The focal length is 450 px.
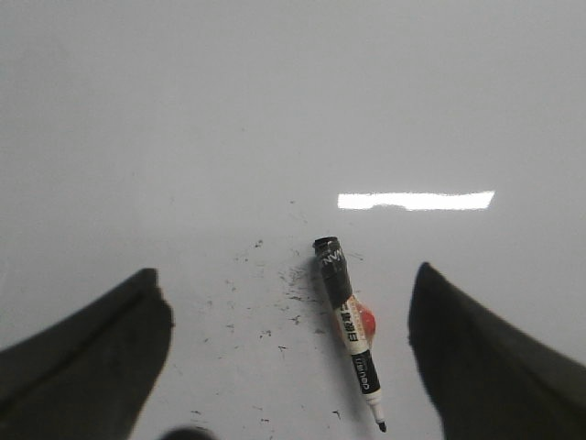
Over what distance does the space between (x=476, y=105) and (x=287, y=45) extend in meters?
0.155

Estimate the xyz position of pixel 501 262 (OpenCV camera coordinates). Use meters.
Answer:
(0.158, 0.048, 0.345)

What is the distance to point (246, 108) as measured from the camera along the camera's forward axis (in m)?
0.354

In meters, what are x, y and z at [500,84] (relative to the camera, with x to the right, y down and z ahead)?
(0.160, -0.089, 0.350)

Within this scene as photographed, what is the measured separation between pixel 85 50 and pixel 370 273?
284 mm

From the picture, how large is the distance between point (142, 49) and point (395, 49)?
19.9 centimetres

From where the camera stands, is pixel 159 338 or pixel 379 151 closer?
pixel 159 338

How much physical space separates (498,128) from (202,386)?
0.302 metres

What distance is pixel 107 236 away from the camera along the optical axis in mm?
353

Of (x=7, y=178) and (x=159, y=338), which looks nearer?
(x=159, y=338)

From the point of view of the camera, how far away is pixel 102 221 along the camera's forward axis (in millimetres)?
353

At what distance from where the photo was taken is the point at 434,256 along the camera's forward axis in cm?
34.7

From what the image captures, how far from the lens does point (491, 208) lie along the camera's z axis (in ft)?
1.138

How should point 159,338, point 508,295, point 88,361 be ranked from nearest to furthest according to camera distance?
point 88,361 → point 159,338 → point 508,295

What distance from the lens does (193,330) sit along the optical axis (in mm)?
349

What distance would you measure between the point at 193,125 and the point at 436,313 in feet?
0.944

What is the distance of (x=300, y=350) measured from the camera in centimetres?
34.7

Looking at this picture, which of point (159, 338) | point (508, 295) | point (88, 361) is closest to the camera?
point (88, 361)

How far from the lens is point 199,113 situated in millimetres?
355

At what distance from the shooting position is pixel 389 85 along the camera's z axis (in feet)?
1.155

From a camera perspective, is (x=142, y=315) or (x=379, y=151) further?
(x=379, y=151)

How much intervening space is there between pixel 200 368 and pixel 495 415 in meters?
0.302

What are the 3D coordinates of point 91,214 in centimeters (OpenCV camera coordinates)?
(-15.9, 1.2, 35.4)
